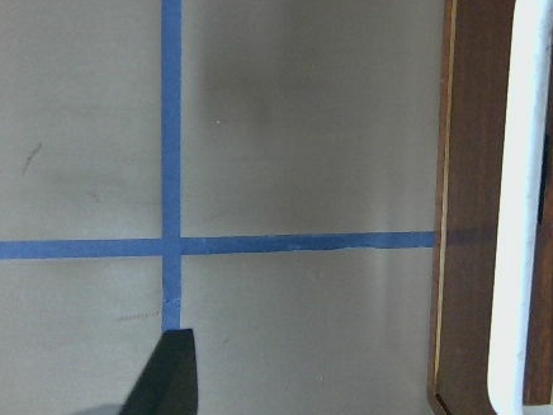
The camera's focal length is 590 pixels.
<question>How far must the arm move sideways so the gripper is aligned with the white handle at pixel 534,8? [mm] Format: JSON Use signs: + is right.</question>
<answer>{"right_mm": 51}</answer>
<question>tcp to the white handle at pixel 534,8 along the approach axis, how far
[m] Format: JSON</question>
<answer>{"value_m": 0.031}</answer>
